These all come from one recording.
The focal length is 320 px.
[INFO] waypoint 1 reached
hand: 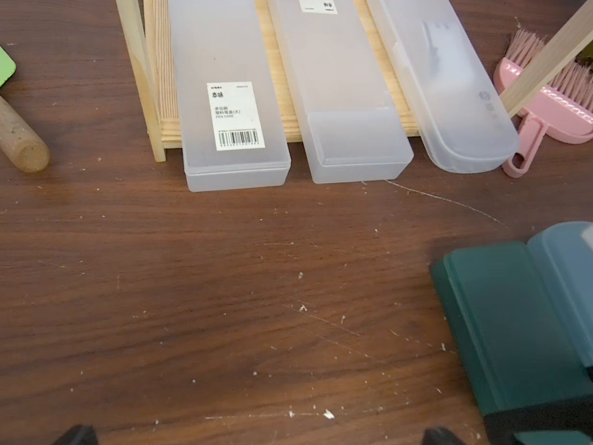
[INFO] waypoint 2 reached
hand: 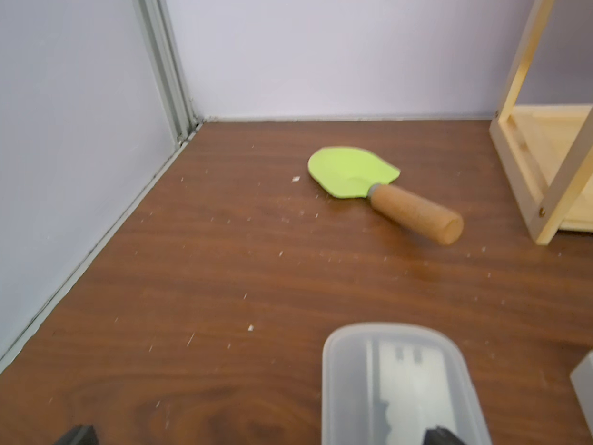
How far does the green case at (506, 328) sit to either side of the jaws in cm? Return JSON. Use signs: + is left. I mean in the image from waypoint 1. {"left_cm": -17.3}
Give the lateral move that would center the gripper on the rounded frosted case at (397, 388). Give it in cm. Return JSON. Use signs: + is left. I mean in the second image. {"left_cm": -7.5}
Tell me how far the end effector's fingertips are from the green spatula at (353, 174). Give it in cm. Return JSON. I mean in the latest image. {"result_cm": 27.5}
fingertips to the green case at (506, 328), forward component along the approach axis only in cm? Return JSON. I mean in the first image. {"result_cm": 11.5}
